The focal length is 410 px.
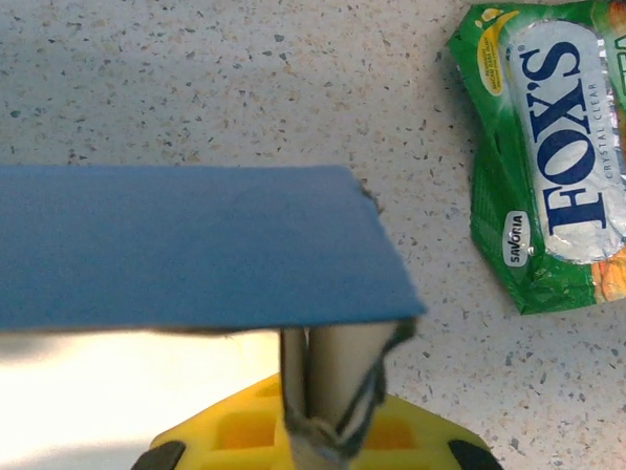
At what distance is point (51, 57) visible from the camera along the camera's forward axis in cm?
16.5

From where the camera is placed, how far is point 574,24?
0.540 ft

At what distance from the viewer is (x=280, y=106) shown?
0.173 meters

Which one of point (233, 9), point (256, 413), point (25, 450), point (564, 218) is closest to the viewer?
point (256, 413)

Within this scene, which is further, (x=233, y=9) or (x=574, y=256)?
(x=233, y=9)

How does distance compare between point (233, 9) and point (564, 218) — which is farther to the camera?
point (233, 9)

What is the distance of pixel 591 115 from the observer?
158 millimetres

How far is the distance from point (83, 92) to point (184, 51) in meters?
0.044

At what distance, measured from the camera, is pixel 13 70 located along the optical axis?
0.162 metres

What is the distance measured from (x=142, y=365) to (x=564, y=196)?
17.1 cm

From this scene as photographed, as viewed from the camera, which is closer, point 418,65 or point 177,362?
point 177,362

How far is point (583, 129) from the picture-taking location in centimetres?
15.9

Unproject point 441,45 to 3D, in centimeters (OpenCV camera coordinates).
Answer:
(5.9, -8.6, 18.8)

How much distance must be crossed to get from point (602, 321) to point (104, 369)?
0.655 ft

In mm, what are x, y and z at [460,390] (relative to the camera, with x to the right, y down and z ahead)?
(58, 61, 159)

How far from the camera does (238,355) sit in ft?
0.493

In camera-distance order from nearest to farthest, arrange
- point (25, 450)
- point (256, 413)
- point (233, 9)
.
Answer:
point (256, 413)
point (25, 450)
point (233, 9)

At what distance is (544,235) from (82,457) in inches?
7.53

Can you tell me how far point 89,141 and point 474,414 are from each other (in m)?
0.185

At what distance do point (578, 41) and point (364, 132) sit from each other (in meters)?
0.090

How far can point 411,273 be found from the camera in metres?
0.166

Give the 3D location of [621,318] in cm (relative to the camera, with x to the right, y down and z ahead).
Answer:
(13.2, 3.6, 17.4)

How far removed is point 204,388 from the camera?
5.82 inches
